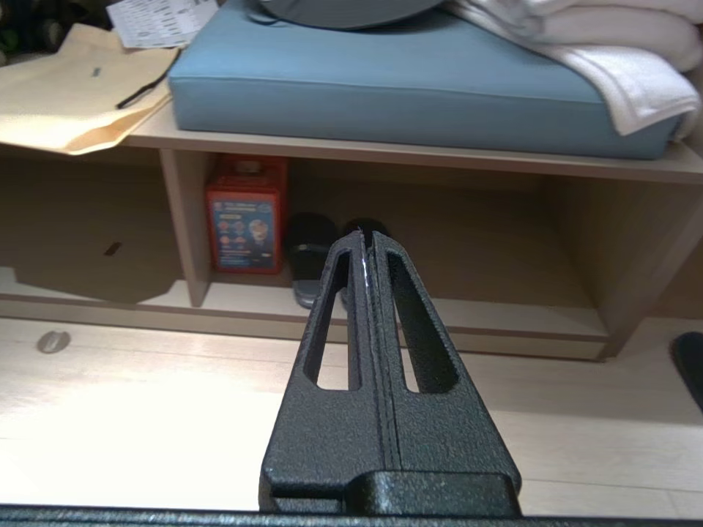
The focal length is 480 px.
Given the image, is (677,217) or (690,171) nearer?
(690,171)

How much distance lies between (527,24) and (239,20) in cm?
44.6

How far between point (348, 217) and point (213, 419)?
0.556 meters

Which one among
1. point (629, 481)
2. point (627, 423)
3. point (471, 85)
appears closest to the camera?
point (471, 85)

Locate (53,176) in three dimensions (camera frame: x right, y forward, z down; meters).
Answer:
(-0.762, 1.166, -0.224)

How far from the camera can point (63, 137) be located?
60.7cm

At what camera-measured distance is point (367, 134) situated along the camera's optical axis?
68.7 centimetres

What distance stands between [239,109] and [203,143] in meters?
0.070

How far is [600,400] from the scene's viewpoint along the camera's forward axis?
35.63 inches

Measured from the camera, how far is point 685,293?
3.727 feet

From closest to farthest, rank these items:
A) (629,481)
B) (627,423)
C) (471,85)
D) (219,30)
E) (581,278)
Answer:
(471,85)
(219,30)
(629,481)
(627,423)
(581,278)

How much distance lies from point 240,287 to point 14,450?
18.20 inches

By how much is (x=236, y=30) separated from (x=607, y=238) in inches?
30.82

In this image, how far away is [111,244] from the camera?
1.001 m

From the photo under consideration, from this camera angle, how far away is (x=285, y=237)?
102.2 cm

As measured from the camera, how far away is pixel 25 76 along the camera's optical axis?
0.758 m

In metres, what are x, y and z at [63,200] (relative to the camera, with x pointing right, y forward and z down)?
(-0.690, 1.096, -0.151)

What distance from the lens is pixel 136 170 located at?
1211mm

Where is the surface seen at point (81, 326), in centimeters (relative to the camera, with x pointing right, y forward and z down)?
(-54.3, 92.0, 12.7)

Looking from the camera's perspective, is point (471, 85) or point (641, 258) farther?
point (641, 258)

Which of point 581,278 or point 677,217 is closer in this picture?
point 677,217

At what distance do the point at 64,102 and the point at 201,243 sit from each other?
0.312 meters

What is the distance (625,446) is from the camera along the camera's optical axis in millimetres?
838
